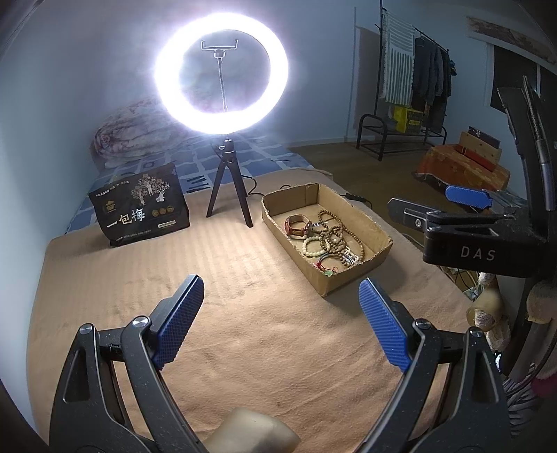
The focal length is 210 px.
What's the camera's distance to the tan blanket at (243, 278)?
about 381 mm
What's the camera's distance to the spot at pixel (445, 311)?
about 296 mm
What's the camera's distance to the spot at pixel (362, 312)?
about 320 mm
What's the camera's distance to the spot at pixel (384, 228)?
about 509 mm
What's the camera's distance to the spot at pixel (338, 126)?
about 2034 mm
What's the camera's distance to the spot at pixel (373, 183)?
about 1399 mm
